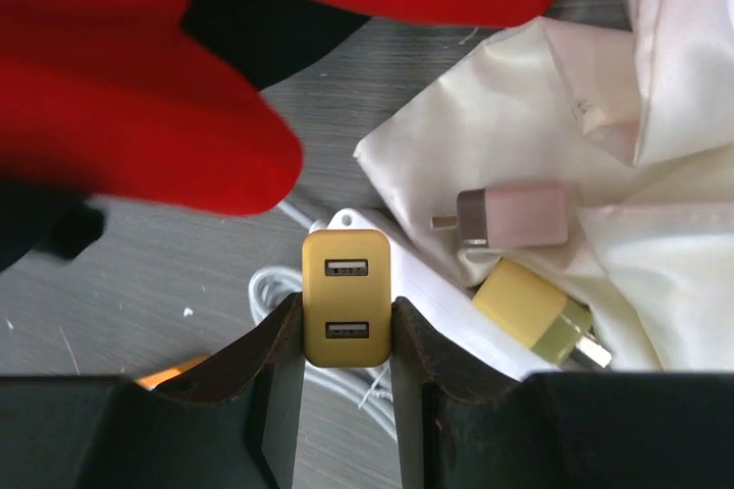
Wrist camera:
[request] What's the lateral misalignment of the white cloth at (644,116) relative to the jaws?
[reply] right: 8.5 centimetres
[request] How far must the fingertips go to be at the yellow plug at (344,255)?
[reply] 3.0 centimetres
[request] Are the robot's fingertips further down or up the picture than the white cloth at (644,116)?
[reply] down
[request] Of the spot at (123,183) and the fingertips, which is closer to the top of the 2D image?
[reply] the spot at (123,183)
